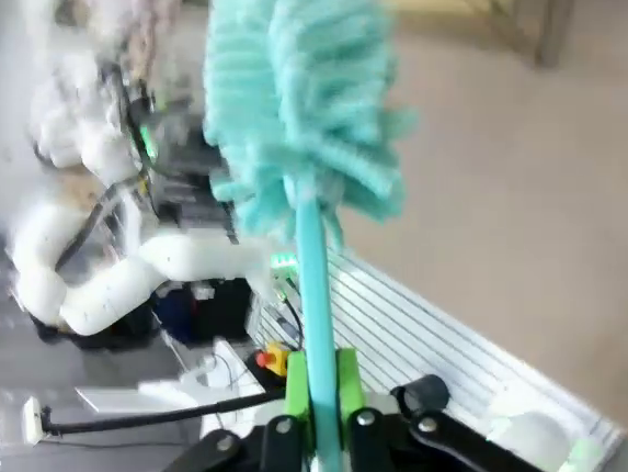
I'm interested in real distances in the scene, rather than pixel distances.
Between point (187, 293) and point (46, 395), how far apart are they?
7.818 feet

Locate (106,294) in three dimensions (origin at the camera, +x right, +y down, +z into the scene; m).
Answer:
(-0.448, 0.123, 0.769)

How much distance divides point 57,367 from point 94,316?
370.1cm

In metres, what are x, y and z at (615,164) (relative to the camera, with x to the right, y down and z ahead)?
(0.361, -0.091, 0.373)

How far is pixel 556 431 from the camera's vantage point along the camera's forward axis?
0.486m

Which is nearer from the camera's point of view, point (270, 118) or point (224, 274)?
point (270, 118)

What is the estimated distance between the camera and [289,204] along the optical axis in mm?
142

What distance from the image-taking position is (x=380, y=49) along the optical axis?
0.136 metres

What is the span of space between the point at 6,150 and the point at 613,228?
237.87 inches

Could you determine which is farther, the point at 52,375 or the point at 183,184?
the point at 52,375

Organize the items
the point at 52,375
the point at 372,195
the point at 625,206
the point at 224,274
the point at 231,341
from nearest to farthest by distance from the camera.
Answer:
the point at 372,195 < the point at 625,206 < the point at 224,274 < the point at 231,341 < the point at 52,375

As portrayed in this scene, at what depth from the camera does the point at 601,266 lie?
0.385m

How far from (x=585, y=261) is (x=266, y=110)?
44.3 centimetres

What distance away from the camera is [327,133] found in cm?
13.3

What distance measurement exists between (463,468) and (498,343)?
1.553 ft

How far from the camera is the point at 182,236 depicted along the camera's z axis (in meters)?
0.876

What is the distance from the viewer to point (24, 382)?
309.5cm

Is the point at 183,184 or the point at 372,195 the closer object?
the point at 372,195

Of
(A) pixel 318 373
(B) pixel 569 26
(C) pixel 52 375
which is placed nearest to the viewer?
(A) pixel 318 373

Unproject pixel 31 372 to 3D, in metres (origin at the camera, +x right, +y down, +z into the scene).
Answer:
(-2.971, 1.393, 3.219)

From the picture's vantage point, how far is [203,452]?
0.294 feet

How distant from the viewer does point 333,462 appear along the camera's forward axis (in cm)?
11.4

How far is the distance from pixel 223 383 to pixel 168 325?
1327 millimetres
